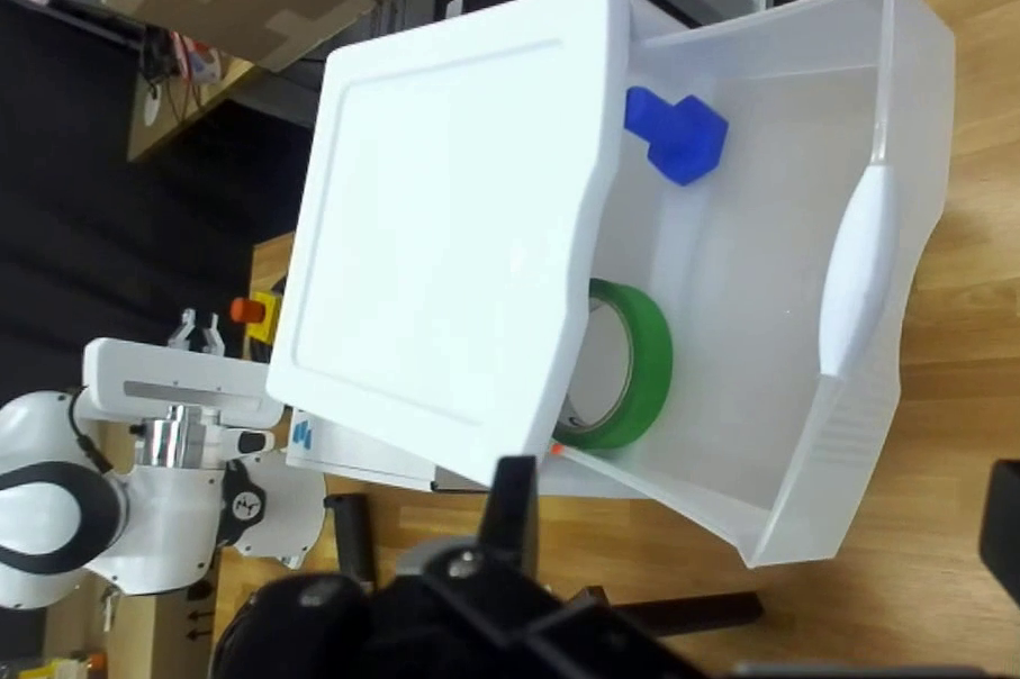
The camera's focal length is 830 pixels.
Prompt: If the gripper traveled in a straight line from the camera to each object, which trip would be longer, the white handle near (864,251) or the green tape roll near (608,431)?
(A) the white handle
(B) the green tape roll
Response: (B) the green tape roll

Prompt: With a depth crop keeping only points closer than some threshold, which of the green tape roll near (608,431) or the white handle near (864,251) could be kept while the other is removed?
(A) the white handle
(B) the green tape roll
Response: (A) the white handle

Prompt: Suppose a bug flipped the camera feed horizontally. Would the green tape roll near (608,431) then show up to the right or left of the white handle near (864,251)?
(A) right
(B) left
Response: (A) right

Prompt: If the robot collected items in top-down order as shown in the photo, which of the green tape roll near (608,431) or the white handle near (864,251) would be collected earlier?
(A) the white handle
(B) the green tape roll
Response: (A) the white handle

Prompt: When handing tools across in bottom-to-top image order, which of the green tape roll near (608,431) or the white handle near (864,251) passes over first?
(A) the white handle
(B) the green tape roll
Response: (B) the green tape roll

